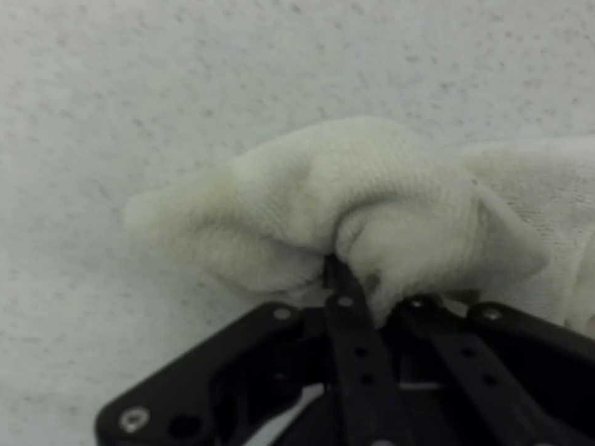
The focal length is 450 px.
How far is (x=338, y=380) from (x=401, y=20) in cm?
11.8

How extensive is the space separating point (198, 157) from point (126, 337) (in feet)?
0.275

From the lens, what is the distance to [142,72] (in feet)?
0.479

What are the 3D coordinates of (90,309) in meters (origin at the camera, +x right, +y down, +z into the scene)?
(-0.084, 0.035, 0.178)

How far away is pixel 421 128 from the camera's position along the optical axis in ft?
0.548

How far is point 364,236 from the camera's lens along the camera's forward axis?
0.145 metres

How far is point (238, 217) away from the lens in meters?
0.147

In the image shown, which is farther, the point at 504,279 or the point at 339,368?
the point at 504,279

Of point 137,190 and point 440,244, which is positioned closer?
point 440,244

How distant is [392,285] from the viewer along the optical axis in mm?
137

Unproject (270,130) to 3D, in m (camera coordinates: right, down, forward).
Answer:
(-0.010, -0.033, 0.160)

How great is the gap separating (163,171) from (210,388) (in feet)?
0.298

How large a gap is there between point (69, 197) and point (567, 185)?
0.170 metres

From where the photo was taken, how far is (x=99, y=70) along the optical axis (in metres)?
0.144

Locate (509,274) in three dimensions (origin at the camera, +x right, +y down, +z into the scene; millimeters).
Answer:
(67, 16, 149)

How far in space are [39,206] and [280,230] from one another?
0.088 m

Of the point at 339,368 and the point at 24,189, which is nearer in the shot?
the point at 339,368

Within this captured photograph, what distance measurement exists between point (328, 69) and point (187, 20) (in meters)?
0.048

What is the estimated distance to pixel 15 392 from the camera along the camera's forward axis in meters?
0.190

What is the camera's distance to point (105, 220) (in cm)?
16.4

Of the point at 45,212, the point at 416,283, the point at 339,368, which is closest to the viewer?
the point at 339,368

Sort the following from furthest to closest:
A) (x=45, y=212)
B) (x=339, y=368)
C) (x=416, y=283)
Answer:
(x=45, y=212) > (x=416, y=283) > (x=339, y=368)

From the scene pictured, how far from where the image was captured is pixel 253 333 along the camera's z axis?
110 millimetres
